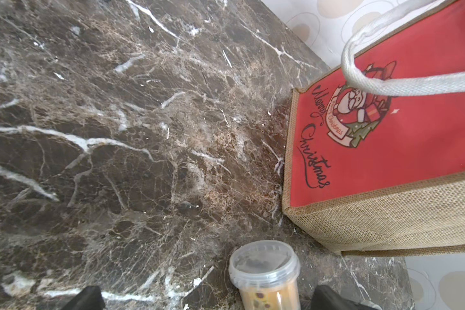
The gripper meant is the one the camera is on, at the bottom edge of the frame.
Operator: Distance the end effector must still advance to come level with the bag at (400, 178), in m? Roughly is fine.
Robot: around 0.14 m
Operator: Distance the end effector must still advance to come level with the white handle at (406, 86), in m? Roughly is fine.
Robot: around 0.16 m
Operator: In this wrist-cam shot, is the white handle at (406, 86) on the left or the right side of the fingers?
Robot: right
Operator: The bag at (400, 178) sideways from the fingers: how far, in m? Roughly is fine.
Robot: right 0.20 m
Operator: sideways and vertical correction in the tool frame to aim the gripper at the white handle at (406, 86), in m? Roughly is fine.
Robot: right 0.19 m, up 0.07 m
